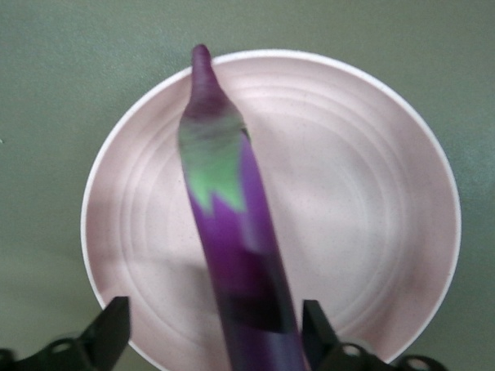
hand lateral shift for the plate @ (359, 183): 7.9 centimeters right
the plate offset from the jaw tips along pointing direction: 1.7 centimeters
